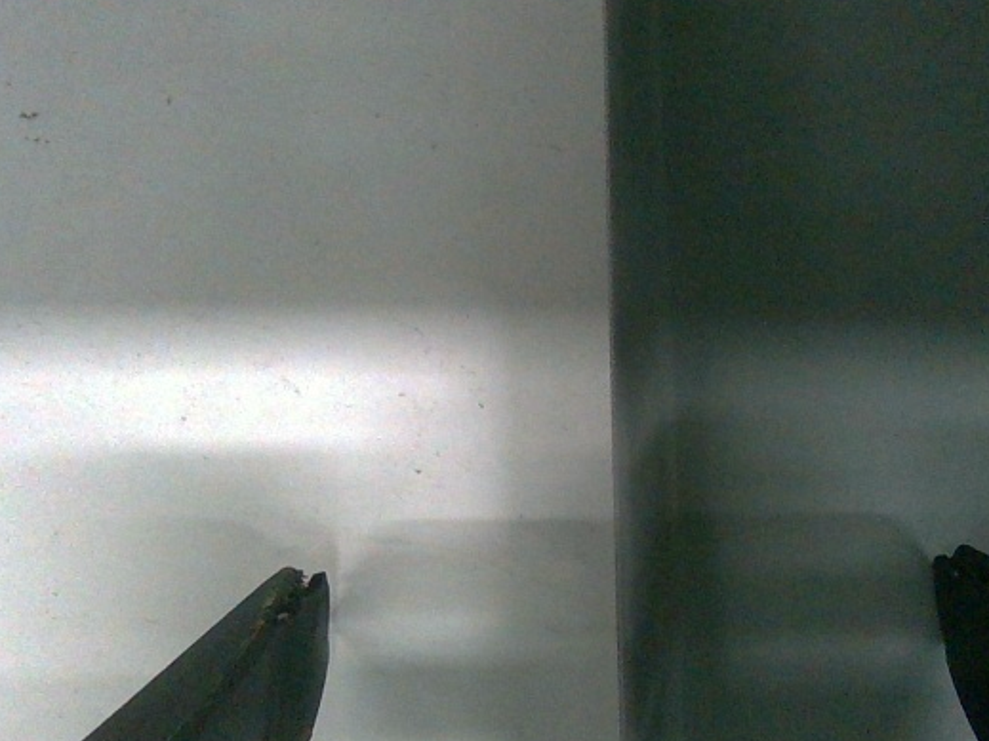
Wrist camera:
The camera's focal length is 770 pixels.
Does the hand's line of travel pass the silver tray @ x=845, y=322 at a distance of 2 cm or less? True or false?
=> False
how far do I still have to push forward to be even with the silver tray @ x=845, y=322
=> 1 in
